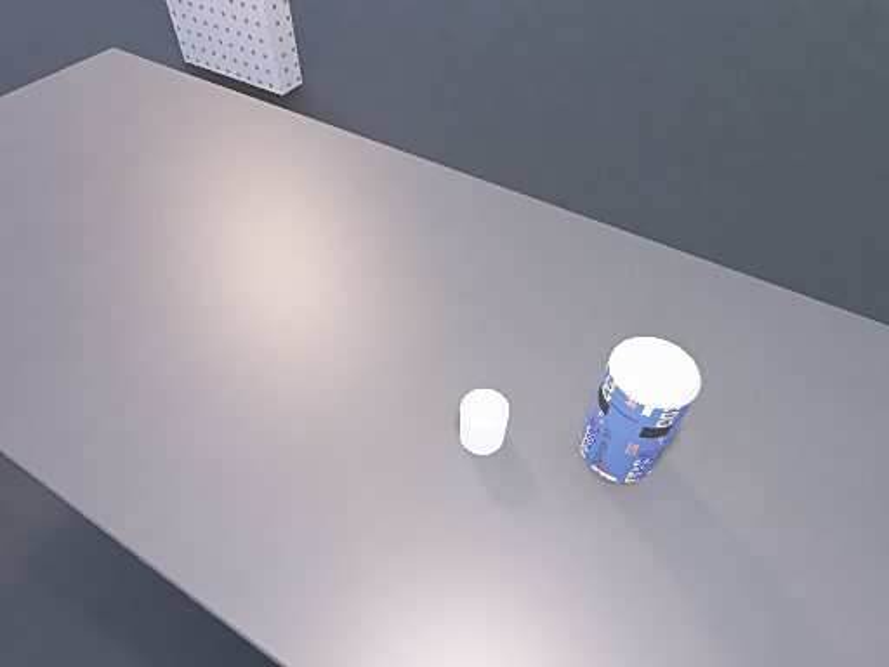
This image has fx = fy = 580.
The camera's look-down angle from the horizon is 49 deg.
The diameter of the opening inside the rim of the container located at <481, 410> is 3.6 cm.
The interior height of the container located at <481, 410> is 3.9 cm.
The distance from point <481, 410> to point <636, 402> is 15.6 cm.
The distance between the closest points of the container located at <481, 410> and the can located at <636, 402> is 6.7 cm.
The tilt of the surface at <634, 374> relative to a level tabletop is 0 deg.
